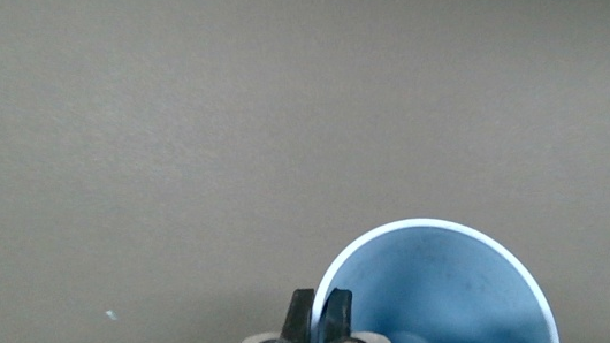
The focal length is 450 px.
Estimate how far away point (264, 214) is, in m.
0.32
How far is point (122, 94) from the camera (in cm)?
32.3
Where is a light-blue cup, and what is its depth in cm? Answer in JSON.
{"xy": [431, 282], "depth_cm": 19.1}
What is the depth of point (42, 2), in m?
0.33
